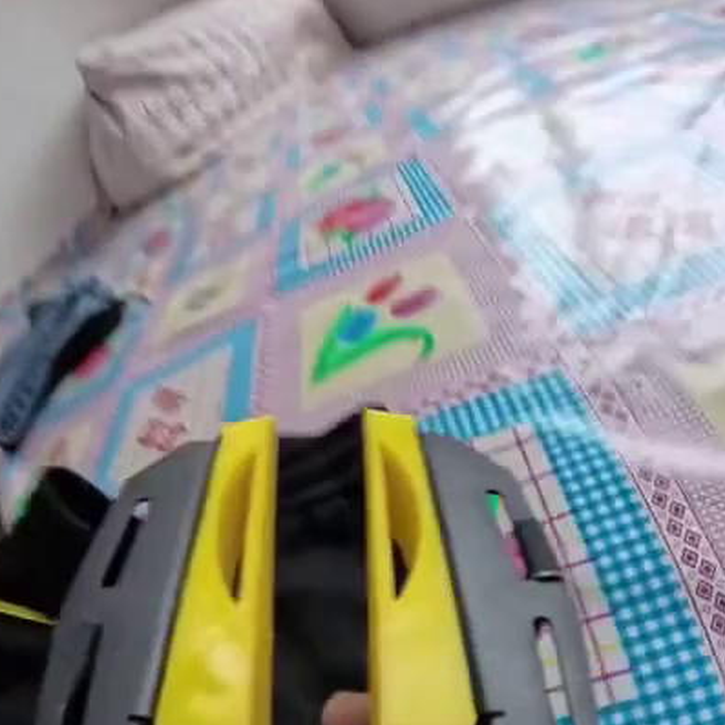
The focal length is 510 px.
distance camera to the spot at (477, 700) = 5.8 cm
range the spot at (671, 492) to the spot at (477, 700) = 23.4 cm
camera-nearest of the spot at (671, 492) and the spot at (565, 236) = The spot at (671, 492)
